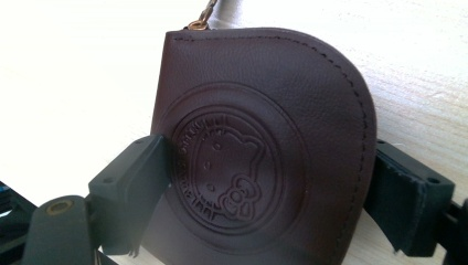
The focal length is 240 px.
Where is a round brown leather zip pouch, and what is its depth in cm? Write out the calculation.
Location: (264, 117)
Opposite edges: (171, 142), (373, 156)
Size in the image = sqrt((373 - 171)**2 + (156 - 142)**2) = 202 px
Physical size ~ 6.6 cm
Distance from the camera = focal length * physical size / size in the image = 240 * 6.6 / 202 = 7.8 cm
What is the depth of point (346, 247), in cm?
8.1
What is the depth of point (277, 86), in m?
0.08
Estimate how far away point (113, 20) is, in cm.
12.8
